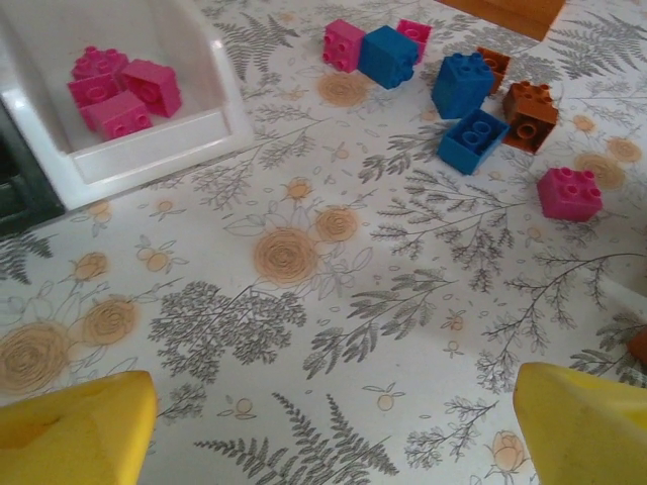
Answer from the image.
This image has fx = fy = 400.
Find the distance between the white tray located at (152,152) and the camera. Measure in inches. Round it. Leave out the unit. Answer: 9
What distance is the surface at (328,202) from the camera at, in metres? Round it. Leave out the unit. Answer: 0.27
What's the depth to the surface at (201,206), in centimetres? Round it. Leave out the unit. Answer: 26
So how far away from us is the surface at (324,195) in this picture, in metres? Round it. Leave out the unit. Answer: 0.28
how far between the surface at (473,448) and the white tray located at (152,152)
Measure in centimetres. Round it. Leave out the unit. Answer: 24
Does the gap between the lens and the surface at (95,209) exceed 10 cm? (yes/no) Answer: yes
